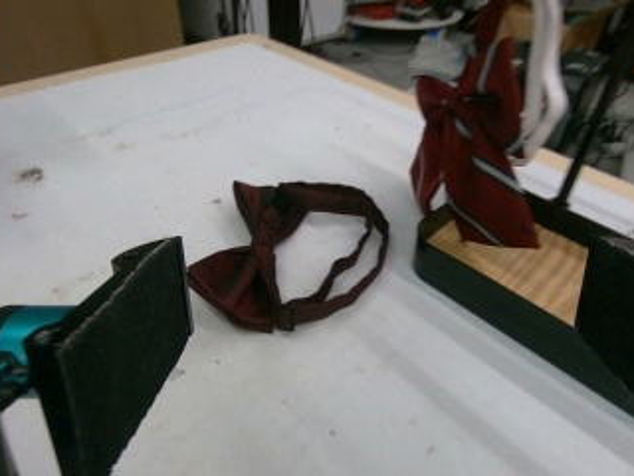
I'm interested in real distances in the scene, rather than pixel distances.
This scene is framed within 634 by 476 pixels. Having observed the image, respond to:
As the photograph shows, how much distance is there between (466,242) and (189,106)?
32.5 centimetres

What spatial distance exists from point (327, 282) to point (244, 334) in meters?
0.05

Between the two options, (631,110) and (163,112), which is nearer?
(163,112)

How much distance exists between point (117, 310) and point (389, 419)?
0.17 meters

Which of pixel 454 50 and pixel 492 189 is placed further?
pixel 454 50

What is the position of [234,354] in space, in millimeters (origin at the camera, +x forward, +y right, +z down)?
(228, -43, 61)

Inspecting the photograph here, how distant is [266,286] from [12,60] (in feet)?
5.82

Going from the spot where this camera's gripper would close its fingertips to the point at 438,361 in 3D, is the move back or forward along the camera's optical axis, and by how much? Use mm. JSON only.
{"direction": "forward", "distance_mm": 113}

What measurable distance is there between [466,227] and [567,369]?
0.10 meters

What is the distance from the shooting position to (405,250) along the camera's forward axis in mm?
289

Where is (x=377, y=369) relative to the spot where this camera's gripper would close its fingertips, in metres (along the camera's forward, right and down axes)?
(0.109, 0.017, 0.062)

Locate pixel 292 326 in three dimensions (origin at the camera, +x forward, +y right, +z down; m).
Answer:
(0.229, -0.013, 0.047)

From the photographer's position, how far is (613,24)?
2154 mm

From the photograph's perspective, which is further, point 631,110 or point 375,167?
point 631,110

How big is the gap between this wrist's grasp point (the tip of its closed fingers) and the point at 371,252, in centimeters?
17.7

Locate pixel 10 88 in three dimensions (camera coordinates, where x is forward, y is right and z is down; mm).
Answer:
(523, -362, -177)

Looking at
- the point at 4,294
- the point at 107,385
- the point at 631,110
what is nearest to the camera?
the point at 107,385

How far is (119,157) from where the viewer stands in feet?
1.23

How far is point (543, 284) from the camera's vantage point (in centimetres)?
25.5

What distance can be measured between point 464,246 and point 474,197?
4.5cm

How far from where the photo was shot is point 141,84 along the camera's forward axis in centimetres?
49.8

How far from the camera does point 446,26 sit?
103.71 inches

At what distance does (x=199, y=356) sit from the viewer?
0.747 feet

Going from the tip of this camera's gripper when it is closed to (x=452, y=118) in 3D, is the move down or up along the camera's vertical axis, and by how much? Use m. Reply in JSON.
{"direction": "up", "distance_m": 0.080}

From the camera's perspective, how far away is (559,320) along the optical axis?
0.21 meters

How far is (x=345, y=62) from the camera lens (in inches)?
97.26

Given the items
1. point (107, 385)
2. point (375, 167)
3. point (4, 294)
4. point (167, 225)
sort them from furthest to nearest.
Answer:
1. point (375, 167)
2. point (167, 225)
3. point (4, 294)
4. point (107, 385)
